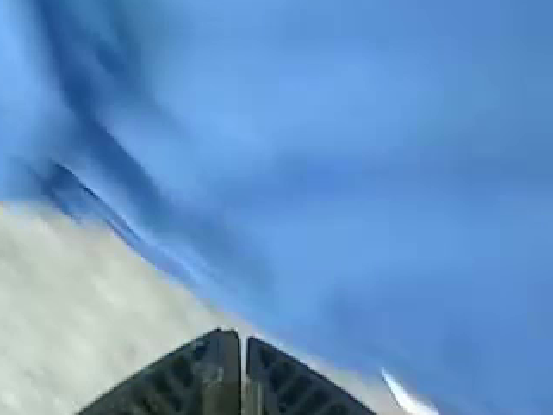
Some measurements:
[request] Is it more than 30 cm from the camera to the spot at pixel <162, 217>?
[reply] No
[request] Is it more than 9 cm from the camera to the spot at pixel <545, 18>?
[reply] Yes
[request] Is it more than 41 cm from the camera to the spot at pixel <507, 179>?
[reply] No
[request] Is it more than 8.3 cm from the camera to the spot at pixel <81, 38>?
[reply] Yes
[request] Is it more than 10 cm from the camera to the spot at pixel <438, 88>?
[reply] Yes
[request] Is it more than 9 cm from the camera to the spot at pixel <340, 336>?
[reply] Yes
